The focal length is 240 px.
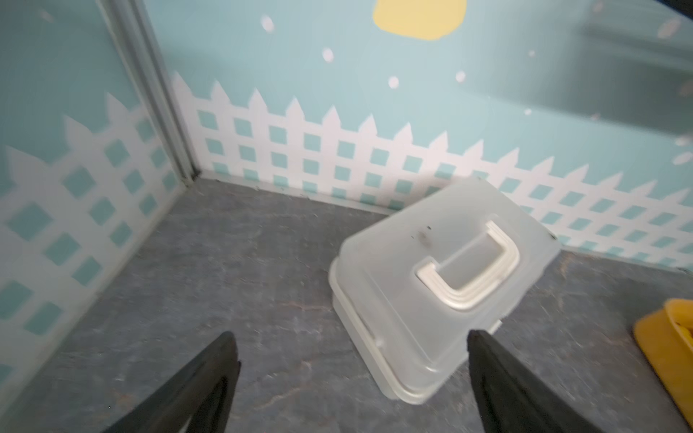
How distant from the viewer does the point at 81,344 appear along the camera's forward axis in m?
0.268

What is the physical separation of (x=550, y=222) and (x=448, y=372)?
42.9cm

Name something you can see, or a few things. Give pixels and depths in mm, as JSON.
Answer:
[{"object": "white case", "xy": [431, 292], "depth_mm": 228}]

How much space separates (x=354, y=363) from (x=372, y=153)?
0.300 m

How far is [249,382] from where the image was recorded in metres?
0.267

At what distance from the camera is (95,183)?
32.1cm

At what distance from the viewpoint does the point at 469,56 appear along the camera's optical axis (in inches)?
12.47

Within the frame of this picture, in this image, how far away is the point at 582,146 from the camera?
37.8 cm

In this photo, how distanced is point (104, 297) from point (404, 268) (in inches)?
14.54

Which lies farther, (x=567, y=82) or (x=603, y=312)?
(x=603, y=312)

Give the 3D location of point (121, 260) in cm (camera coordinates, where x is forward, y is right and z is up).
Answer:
(37.4, -35.4, -7.3)

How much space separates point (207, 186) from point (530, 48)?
0.525m

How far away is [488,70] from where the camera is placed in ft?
1.065

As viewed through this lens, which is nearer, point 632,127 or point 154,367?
point 154,367

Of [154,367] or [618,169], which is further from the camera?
[618,169]

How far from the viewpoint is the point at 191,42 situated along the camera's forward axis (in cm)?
33.8

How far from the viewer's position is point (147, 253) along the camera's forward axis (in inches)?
13.58

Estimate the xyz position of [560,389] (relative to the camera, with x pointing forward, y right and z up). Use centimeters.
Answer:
(31.4, 27.3, -21.9)
